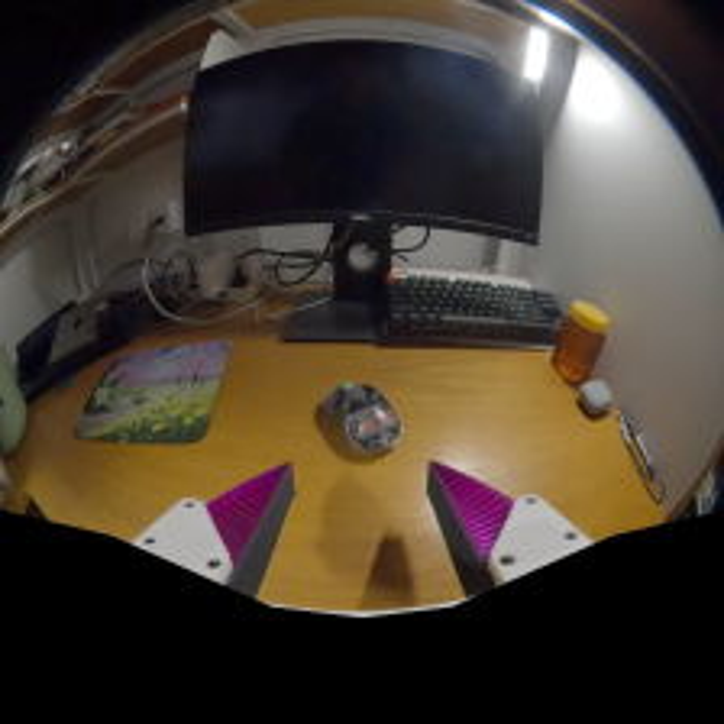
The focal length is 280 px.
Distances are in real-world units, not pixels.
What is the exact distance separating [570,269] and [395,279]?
0.358 m

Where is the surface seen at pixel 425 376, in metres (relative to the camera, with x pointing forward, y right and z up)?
(0.374, 0.084, -0.021)

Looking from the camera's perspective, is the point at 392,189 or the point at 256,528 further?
the point at 392,189

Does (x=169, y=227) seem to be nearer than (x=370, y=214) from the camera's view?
No

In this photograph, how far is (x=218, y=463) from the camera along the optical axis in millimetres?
249

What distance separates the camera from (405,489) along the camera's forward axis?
0.240m

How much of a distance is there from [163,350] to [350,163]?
424 mm

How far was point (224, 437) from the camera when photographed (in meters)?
0.278

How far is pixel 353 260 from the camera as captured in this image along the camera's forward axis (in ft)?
1.696

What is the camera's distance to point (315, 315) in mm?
486

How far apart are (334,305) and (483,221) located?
0.298 metres

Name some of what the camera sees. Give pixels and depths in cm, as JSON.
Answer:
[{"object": "orange bottle", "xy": [580, 337], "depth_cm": 33.3}, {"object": "wooden desk", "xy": [324, 502], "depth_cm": 22.7}, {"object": "colourful mouse mat", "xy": [156, 392], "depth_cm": 31.8}, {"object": "stand", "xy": [350, 308], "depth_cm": 50.3}, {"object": "large dark monitor", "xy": [360, 140], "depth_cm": 29.2}, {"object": "small grey mouse", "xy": [360, 418], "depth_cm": 27.5}]

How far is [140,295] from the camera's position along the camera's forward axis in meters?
0.583

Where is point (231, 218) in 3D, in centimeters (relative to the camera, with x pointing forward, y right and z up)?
(33.8, -19.0, 20.6)

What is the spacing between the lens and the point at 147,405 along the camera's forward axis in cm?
29.5

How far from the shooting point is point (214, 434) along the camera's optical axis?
0.916 ft

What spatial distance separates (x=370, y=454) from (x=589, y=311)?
0.386 meters

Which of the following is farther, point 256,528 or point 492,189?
point 492,189
